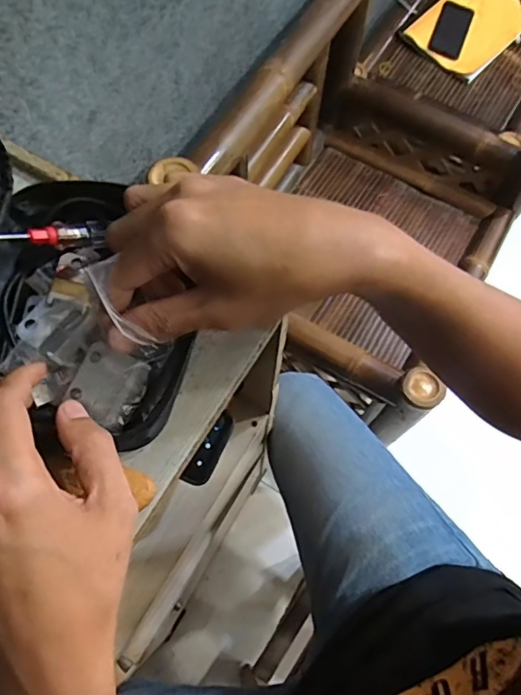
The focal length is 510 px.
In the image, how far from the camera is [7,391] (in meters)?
0.25

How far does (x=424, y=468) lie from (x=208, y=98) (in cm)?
73.2

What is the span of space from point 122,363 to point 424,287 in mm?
178

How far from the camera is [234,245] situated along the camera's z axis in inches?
9.87

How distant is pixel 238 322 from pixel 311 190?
36.44 inches

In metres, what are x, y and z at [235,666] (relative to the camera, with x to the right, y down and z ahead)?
(-0.052, 0.668, 1.050)

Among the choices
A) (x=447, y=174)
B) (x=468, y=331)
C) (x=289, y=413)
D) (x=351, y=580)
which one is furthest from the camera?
(x=447, y=174)

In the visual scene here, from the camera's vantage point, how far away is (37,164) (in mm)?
385

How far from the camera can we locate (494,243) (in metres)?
1.05

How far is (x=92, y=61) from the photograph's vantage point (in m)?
0.55

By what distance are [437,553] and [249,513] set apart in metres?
0.65

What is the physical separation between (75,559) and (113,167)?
0.56m

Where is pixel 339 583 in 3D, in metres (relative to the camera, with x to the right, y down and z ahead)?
(0.090, 0.271, 0.581)

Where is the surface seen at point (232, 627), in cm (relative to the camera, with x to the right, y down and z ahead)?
(-6.1, 60.4, 108.4)

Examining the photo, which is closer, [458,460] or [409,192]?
[458,460]

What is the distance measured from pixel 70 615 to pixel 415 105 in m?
1.09

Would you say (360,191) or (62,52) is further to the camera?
(360,191)

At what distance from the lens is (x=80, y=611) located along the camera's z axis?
9.10 inches

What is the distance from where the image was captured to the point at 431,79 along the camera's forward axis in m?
1.21

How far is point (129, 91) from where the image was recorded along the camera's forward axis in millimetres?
627

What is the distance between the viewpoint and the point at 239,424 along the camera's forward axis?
610 millimetres

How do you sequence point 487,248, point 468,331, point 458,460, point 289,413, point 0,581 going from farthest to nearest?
point 487,248 → point 458,460 → point 289,413 → point 468,331 → point 0,581

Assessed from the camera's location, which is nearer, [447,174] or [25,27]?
[25,27]
